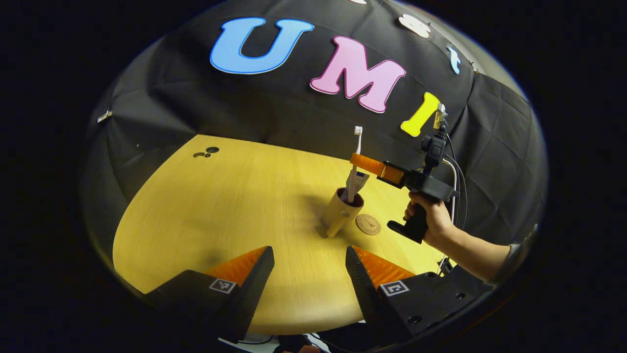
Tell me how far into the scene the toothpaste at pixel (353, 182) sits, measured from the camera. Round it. 12 inches
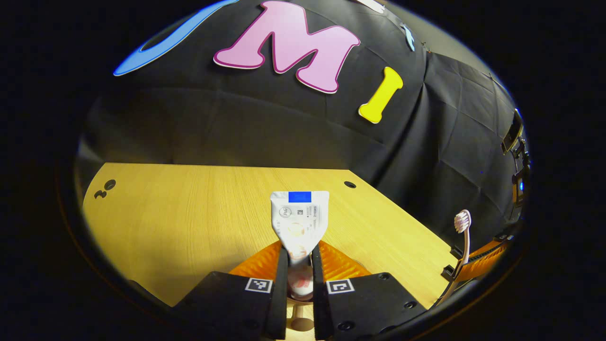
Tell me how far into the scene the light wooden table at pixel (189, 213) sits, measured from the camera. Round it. 9 inches
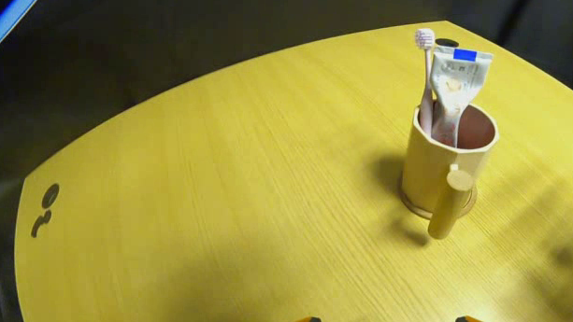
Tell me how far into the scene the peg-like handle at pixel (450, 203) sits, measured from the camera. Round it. 8 inches
